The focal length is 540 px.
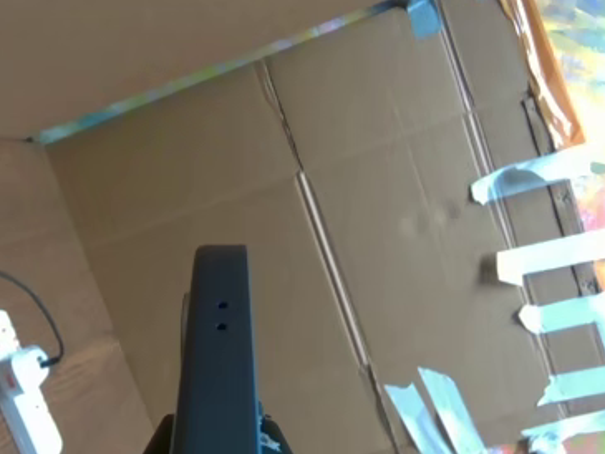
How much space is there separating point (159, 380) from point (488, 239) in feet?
2.172

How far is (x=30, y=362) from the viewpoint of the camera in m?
0.614

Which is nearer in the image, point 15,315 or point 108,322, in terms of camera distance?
point 15,315

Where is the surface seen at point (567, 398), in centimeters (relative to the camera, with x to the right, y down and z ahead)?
(46.8, 30.8, 101.8)

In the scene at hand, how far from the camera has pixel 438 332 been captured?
3.303ft

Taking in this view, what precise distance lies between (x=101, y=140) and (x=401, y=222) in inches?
22.53

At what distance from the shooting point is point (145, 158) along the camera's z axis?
983mm

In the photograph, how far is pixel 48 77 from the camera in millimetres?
678

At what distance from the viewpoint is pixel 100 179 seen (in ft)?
3.240

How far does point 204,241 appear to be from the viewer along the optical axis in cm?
99.4

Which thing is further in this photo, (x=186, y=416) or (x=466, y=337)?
(x=466, y=337)

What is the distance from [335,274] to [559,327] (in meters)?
0.401

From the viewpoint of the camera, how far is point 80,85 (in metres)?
0.756

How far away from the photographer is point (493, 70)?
973 mm

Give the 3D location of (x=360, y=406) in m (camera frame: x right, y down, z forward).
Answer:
(0.106, 0.337, 1.017)

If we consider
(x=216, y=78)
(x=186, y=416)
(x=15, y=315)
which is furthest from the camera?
(x=216, y=78)

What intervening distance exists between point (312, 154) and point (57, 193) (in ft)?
1.575

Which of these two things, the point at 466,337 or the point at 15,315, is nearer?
the point at 15,315

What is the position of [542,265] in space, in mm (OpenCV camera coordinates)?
(413, 69, 1000)

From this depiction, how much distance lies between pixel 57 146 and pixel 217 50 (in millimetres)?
371

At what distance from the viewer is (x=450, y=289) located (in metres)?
1.002

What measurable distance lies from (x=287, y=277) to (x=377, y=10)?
0.489 meters

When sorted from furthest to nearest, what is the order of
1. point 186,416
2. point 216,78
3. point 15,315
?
point 216,78 > point 15,315 > point 186,416
